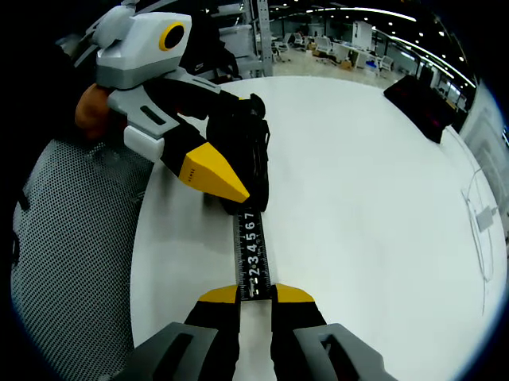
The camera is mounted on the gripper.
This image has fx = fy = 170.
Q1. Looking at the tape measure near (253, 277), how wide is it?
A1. 2.3 cm.

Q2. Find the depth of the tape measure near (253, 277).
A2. 10.9 cm.

